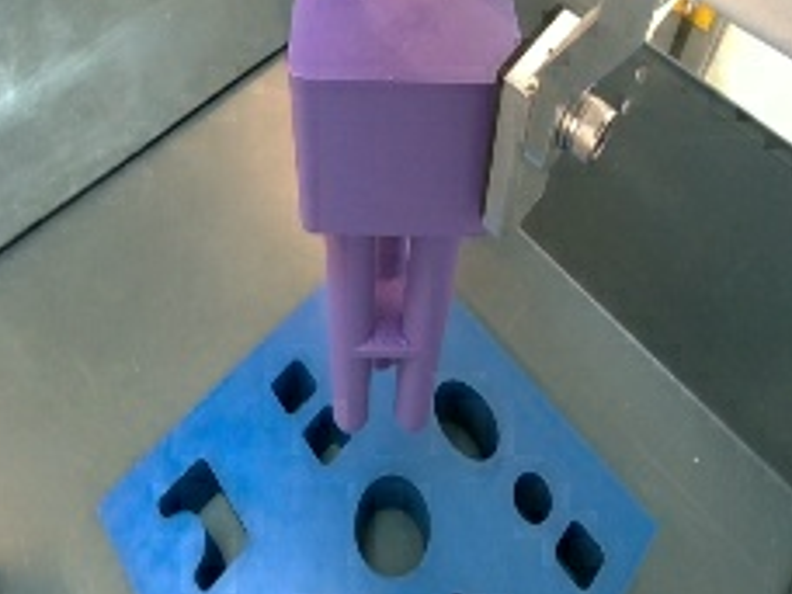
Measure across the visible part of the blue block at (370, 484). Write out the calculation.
Actual size: about 29.0 cm
Endpoints: (119, 484), (620, 484)
Apparent size = 620 - 119 = 501 px
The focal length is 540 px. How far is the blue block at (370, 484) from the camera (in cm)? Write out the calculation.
Distance = focal length * actual size / apparent size = 540 * 29.0 / 501 = 31.3 cm
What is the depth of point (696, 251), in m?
0.356
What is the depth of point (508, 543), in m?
0.300
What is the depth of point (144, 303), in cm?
42.4
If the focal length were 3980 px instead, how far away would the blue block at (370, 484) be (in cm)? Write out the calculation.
Distance = focal length * actual size / apparent size = 3980 * 29.0 / 501 = 230.4 cm
